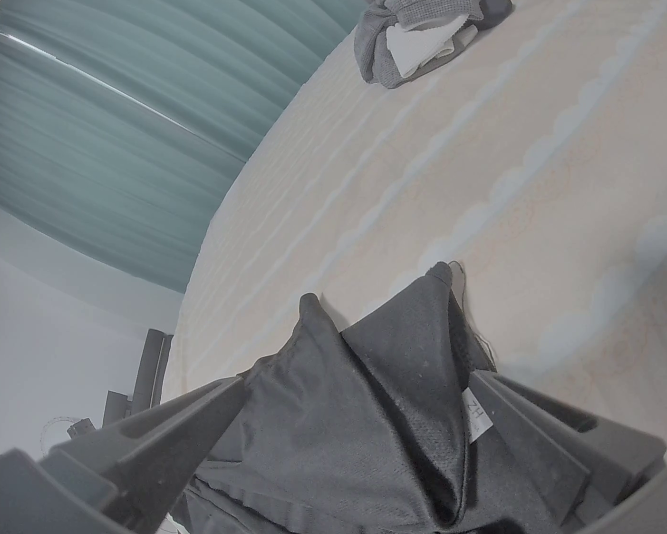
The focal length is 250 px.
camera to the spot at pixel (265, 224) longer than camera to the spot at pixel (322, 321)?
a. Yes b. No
a.

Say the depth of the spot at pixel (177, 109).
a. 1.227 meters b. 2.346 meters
a.

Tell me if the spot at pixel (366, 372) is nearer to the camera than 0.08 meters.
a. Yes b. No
b.

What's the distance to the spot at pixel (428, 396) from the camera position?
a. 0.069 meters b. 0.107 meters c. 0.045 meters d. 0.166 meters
b.

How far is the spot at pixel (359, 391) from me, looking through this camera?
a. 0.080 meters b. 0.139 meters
b.

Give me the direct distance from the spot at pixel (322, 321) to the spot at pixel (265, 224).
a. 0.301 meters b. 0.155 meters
a.

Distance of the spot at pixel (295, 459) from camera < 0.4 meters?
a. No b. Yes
b.

